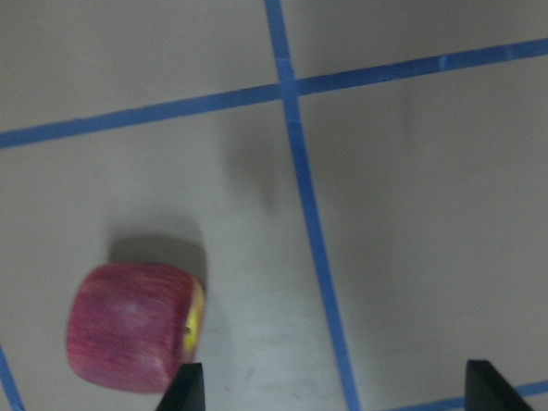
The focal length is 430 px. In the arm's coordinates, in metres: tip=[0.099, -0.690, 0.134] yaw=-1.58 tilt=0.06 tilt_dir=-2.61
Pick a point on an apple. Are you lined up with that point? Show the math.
Apple: at (134, 324)
Spot straight below the gripper: (311, 268)
Error right in the image ~ -0.103 m
Error up in the image ~ -0.013 m
Image right, in the arm's axes = (cos(yaw), sin(yaw)) = (cos(-1.58), sin(-1.58)) = (-0.009, -1.000)
Image up, in the arm's axes = (-sin(yaw), cos(yaw)) = (1.000, -0.009)
Move = error right * image right + error up * image up = -0.103 * (-0.009, -1.000) + (-0.013) * (1.000, -0.009) = (-0.012, 0.103) m
Goal = tip + move = (0.099, -0.690) + (-0.012, 0.103) = (0.087, -0.587) m
Distance to move = sqrt((-0.012)**2 + 0.103**2) = 0.104 m
Lined up (within 0.02 m)? 0.104 >= 0.02, so no
